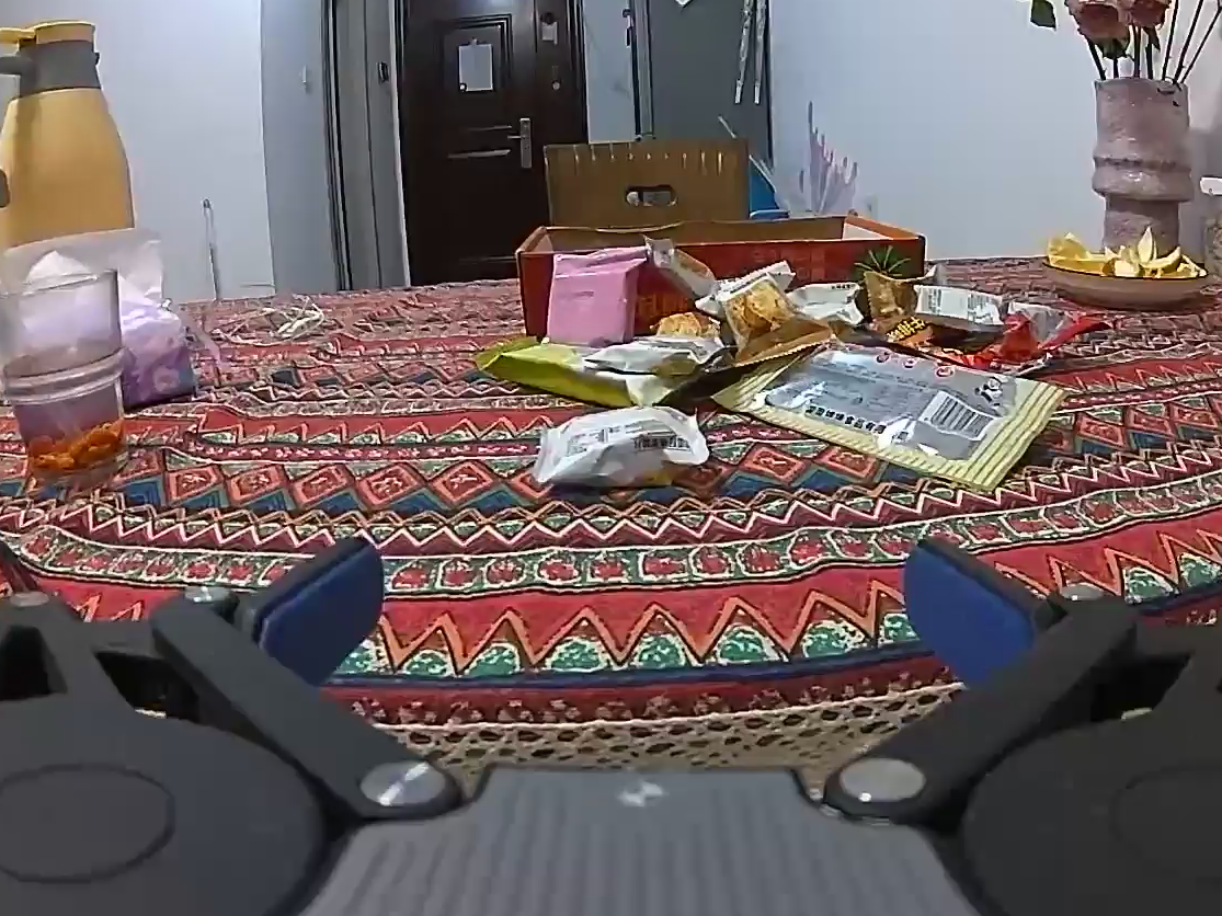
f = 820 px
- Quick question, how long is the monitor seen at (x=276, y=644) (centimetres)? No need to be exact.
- Not in frame.
- Locate the worktop with one point.
- (x=762, y=600)
- I need the length of the small white packet seen at (x=621, y=446). I need it in centimetres. No need to be exact.
- 7 cm.
